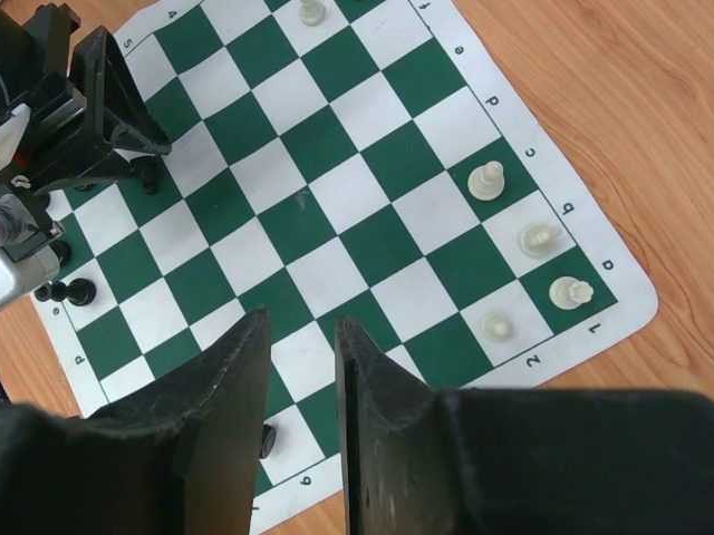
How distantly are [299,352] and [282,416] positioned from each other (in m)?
0.04

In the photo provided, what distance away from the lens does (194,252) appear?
0.30m

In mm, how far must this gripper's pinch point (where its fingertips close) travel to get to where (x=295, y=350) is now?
144

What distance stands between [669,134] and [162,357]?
323 millimetres

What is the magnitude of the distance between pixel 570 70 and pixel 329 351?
21.2 centimetres

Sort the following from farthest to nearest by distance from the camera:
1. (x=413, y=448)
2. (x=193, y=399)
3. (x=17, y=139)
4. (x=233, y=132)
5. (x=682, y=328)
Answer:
(x=233, y=132)
(x=682, y=328)
(x=17, y=139)
(x=193, y=399)
(x=413, y=448)

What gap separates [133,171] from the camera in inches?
11.90

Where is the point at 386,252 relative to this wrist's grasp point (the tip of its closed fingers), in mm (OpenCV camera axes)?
(34, -26, 136)

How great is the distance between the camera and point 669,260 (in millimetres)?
267

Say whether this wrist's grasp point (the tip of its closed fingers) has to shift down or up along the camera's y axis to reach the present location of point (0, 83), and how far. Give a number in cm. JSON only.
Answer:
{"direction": "up", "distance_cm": 9.2}

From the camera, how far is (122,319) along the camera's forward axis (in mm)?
303

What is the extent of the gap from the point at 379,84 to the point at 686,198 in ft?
0.59

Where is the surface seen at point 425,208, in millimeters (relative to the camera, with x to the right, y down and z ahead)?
(39, -34, 284)

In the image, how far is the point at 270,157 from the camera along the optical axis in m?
0.30

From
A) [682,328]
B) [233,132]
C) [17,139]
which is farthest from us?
[233,132]

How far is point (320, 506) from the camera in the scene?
0.28 meters

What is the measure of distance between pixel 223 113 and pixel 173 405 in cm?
26.4

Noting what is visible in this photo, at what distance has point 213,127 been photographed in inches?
11.93

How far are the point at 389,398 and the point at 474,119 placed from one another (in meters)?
0.24

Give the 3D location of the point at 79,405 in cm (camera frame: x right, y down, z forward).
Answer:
(-18.4, 9.1, 30.3)

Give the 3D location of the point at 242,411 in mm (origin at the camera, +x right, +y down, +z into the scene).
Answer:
(-26, 32, 105)

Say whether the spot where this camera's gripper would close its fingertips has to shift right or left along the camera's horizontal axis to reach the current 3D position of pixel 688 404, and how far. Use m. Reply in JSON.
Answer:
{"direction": "right", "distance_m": 0.042}

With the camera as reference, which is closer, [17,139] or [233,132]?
[17,139]

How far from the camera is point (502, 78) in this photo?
283 mm

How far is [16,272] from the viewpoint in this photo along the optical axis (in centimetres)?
14.6

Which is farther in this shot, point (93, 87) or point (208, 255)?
point (208, 255)

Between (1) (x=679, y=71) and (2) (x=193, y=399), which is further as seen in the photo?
(1) (x=679, y=71)
